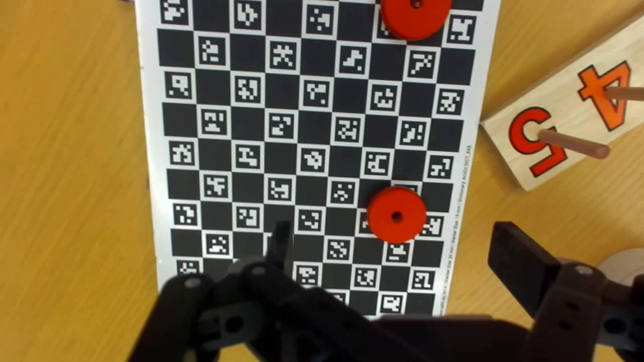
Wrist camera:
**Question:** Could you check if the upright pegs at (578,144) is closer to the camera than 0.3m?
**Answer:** yes

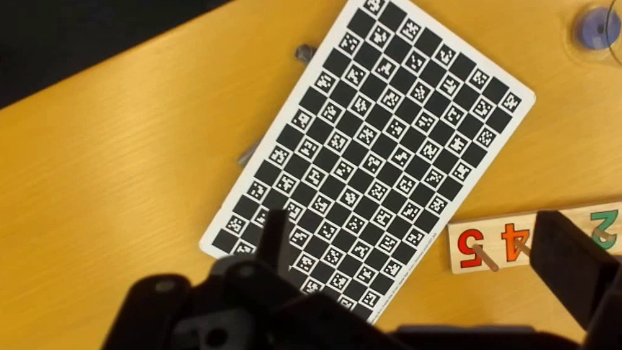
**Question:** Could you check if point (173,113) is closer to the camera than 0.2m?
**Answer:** no

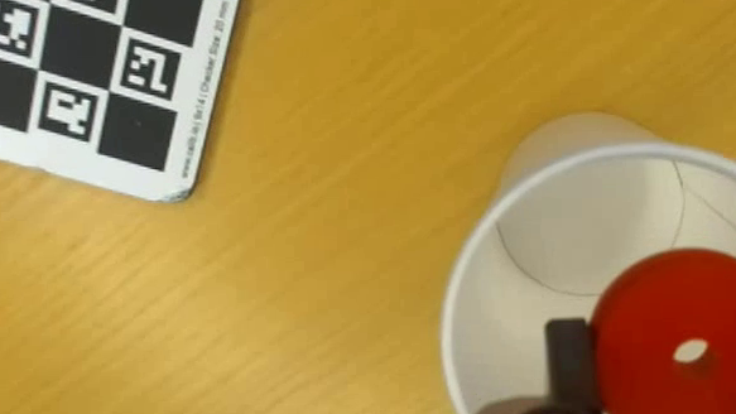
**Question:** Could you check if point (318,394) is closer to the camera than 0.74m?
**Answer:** yes

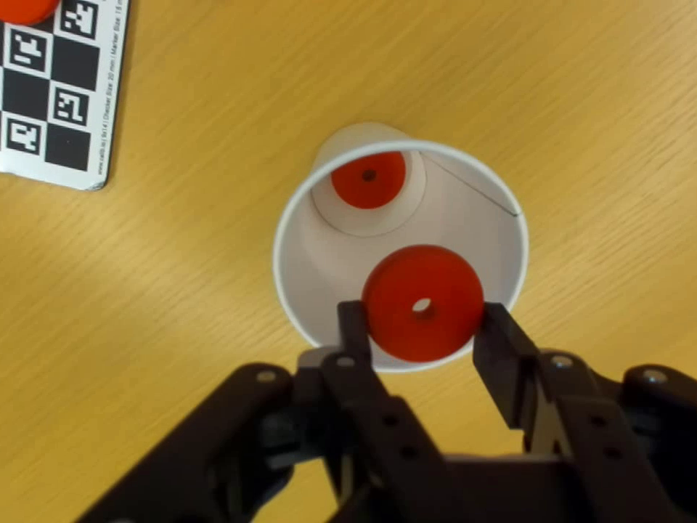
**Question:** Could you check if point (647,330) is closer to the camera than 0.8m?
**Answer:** yes

